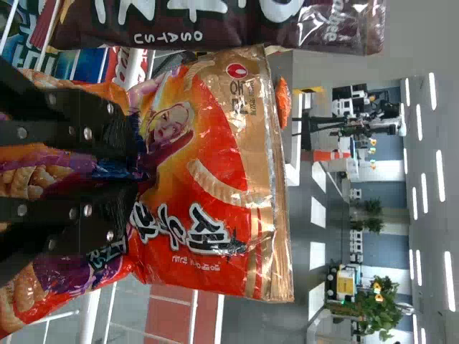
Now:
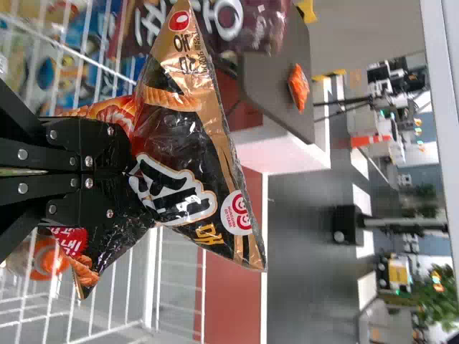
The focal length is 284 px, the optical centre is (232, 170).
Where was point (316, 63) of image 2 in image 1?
[294, 76]
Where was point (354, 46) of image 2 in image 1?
[334, 65]
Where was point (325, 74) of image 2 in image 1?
[302, 89]
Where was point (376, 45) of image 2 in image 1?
[355, 67]
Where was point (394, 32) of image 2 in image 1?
[374, 57]
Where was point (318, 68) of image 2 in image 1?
[295, 82]
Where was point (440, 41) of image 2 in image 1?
out of view
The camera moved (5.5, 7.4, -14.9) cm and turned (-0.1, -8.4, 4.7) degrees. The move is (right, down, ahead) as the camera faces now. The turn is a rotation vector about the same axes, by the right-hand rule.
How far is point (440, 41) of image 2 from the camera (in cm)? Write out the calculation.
In image 1: out of view, so can't triangulate
Depth ~ 21.9 cm
